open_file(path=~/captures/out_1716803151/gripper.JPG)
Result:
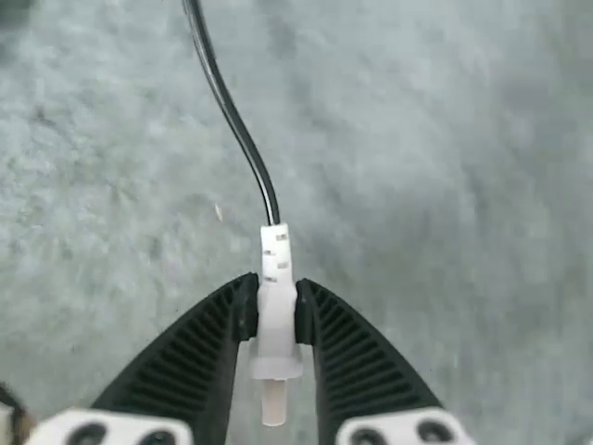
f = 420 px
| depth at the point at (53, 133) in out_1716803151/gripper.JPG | 13.1 cm |
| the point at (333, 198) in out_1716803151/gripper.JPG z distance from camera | 14.2 cm |
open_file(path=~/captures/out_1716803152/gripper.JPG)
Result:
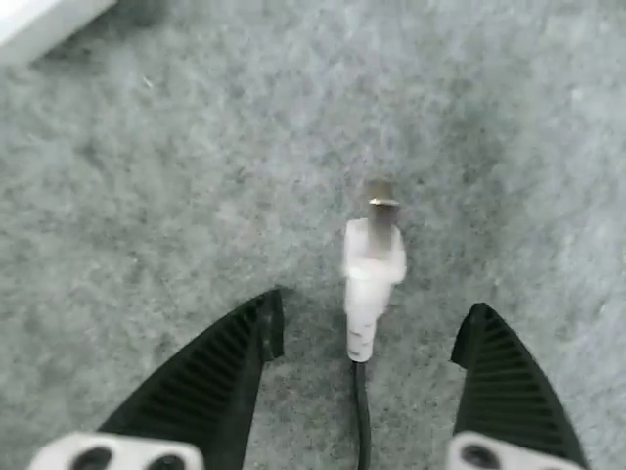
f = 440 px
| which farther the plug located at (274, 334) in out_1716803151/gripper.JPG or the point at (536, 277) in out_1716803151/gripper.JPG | the point at (536, 277) in out_1716803151/gripper.JPG |
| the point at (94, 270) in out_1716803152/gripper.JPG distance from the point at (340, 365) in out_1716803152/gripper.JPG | 7.4 cm |
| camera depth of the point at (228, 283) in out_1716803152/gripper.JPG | 12.0 cm |
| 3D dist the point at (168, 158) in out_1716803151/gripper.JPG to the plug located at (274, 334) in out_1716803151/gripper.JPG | 6.6 cm |
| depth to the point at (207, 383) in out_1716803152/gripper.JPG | 9.1 cm |
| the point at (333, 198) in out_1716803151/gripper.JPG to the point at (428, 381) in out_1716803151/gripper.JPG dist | 9.0 cm |
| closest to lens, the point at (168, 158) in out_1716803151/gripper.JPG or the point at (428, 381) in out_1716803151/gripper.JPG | the point at (168, 158) in out_1716803151/gripper.JPG |
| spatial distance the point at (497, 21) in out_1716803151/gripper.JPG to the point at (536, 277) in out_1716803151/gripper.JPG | 9.2 cm |
